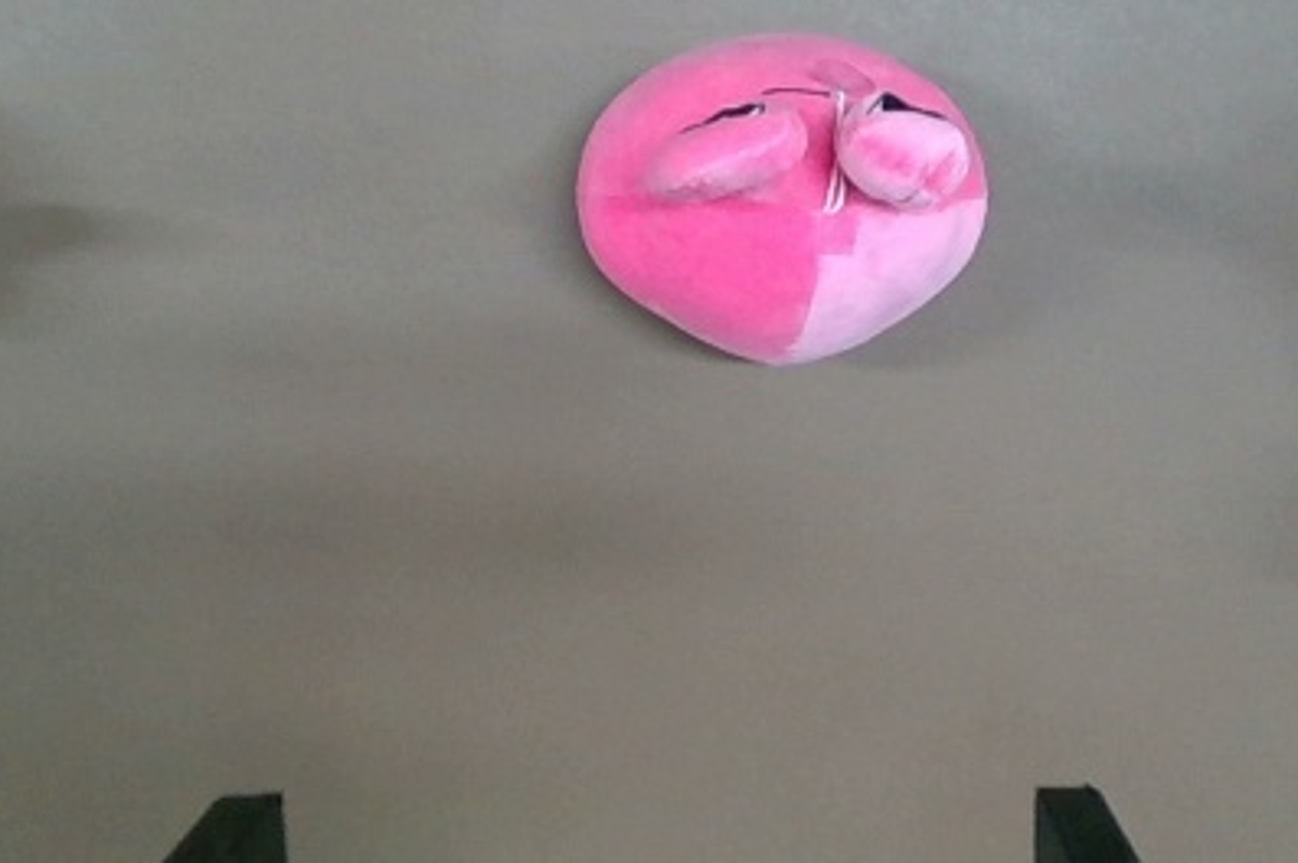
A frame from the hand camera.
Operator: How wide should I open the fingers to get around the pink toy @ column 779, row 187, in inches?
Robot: 7.2 in
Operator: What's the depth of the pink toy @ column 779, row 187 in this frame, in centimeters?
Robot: 51.6 cm
